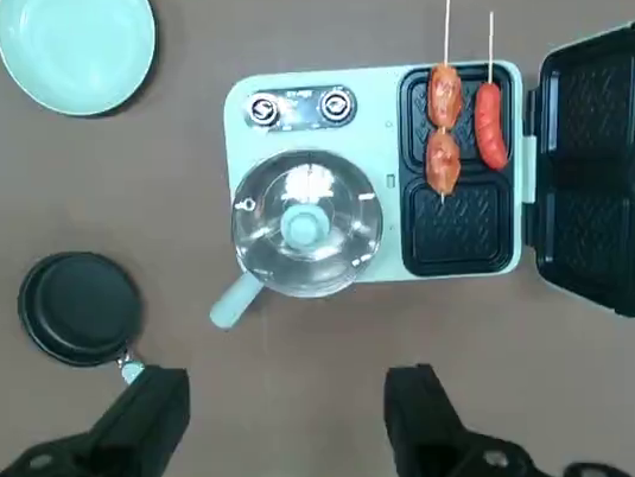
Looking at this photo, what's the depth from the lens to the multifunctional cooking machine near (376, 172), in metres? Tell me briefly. Looks like 0.56 meters.
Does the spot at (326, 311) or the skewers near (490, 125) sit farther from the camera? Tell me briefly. The spot at (326, 311) is farther.
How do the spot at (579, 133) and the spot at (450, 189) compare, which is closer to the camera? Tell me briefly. The spot at (579, 133), it seems.
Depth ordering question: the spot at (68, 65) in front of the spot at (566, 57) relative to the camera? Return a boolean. false
